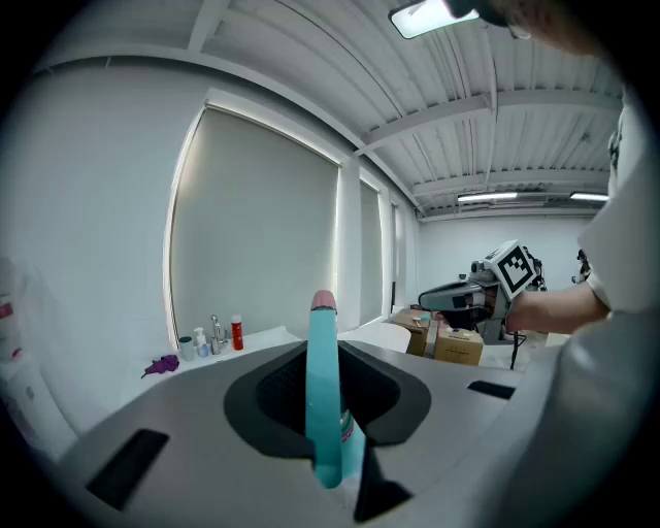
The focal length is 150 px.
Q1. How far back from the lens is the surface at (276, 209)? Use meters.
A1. 1.173m

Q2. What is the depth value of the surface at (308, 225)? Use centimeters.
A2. 141.0cm

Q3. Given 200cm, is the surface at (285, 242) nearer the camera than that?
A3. yes

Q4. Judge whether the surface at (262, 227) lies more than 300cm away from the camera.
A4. no

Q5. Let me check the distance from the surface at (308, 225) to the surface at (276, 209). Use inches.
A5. 13.3in

